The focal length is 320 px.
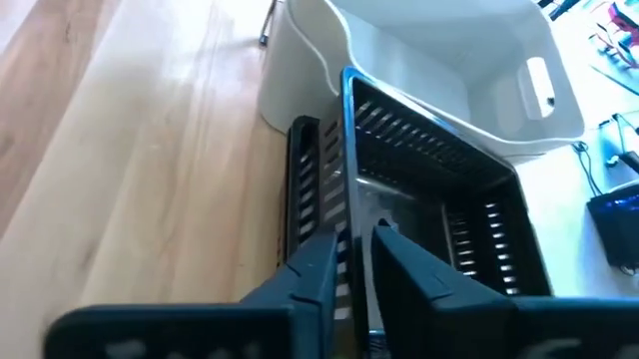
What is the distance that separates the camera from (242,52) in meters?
0.303

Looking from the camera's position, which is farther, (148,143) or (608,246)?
(608,246)

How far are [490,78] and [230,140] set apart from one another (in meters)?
0.255

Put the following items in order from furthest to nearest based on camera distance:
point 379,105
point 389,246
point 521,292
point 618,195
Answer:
point 618,195 > point 521,292 > point 379,105 > point 389,246

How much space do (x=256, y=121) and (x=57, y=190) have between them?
0.146 meters

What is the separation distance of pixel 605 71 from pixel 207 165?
463.0cm

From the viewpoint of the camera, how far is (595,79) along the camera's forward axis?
10.596 feet

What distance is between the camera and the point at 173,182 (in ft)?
0.751

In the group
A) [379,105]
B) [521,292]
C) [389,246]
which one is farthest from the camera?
[521,292]

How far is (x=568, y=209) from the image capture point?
2077mm

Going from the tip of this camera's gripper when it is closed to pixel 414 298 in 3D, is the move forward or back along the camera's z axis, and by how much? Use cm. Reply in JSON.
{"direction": "back", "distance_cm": 4.1}

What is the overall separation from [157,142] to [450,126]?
8.08 inches

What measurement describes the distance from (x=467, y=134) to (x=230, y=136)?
18.0cm

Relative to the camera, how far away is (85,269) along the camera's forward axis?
18.7cm

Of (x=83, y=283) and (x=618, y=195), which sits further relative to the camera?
(x=618, y=195)

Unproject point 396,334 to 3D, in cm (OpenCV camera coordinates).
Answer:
(1.8, 3.8, 8.0)

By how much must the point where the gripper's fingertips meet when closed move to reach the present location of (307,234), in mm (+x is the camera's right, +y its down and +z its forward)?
(-18, 5, 31)

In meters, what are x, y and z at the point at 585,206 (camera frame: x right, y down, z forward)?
(1.795, 0.180, 2.205)

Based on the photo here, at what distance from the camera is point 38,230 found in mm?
185

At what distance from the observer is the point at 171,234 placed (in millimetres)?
215

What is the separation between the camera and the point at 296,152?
0.540ft

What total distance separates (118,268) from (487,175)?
0.872 feet

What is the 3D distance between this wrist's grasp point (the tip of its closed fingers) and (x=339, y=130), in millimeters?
50

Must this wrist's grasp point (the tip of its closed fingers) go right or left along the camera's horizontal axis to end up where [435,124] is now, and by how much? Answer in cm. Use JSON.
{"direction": "right", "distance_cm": 5.7}

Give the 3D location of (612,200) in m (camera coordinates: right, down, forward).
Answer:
(2.003, 0.141, 2.230)

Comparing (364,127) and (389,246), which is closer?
(389,246)

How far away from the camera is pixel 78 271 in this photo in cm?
18.6
